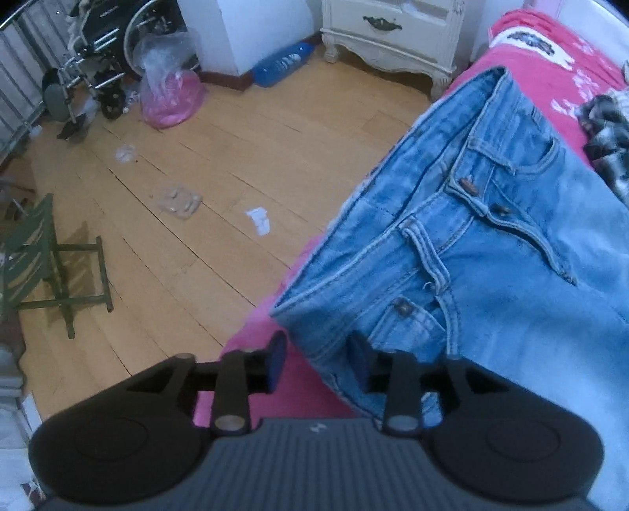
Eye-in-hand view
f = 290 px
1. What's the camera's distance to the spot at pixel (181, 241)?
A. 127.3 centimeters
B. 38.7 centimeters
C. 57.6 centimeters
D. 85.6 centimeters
D. 85.6 centimeters
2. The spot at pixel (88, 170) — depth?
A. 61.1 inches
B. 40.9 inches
B. 40.9 inches
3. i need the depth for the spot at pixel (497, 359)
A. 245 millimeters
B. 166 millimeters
B. 166 millimeters
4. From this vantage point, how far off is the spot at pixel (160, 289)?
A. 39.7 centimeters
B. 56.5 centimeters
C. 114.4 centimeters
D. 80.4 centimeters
D. 80.4 centimeters
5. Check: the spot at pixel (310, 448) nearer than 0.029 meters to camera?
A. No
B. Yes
A. No
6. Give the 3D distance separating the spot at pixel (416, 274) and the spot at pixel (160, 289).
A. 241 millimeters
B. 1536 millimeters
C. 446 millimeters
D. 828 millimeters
D. 828 millimeters
